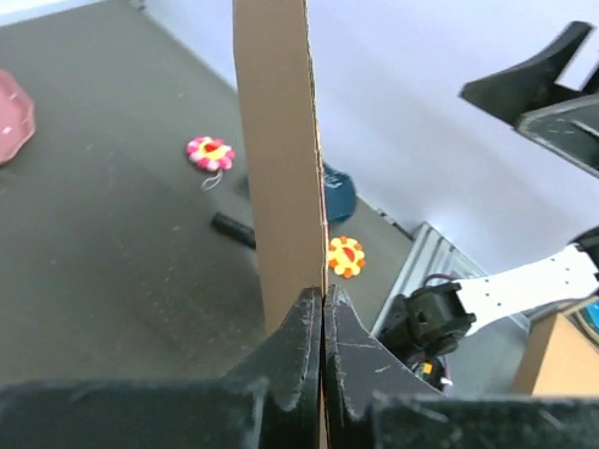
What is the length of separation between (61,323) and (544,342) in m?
0.764

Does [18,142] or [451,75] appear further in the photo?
[451,75]

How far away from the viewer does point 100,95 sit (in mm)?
727

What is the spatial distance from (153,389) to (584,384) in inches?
36.77

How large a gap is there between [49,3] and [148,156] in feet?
1.074

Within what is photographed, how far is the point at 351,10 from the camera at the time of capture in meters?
0.785

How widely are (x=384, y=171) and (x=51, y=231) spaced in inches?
22.93

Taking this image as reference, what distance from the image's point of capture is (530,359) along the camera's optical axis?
81.2cm

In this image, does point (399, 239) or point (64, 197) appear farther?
point (399, 239)

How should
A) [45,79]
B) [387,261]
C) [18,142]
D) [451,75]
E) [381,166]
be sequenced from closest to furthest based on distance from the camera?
1. [18,142]
2. [45,79]
3. [451,75]
4. [387,261]
5. [381,166]

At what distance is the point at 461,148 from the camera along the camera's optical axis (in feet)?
2.706

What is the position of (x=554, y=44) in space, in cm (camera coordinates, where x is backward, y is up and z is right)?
(-39.9, 15.4, 21.8)

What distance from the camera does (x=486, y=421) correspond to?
3.1 centimetres

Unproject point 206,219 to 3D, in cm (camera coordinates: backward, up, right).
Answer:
(-69.3, 0.8, -13.3)

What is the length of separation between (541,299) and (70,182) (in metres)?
0.633

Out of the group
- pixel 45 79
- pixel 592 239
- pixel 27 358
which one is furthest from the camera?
pixel 45 79

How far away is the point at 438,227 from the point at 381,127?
0.755ft

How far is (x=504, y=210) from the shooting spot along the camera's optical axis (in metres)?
0.851

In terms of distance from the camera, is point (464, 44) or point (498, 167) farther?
point (498, 167)

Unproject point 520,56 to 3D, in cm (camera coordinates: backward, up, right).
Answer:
(-70.9, 25.4, 33.5)

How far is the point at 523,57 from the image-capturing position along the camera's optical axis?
2.325ft

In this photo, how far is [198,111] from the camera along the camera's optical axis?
2.669 feet

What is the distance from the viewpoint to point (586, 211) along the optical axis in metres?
0.786
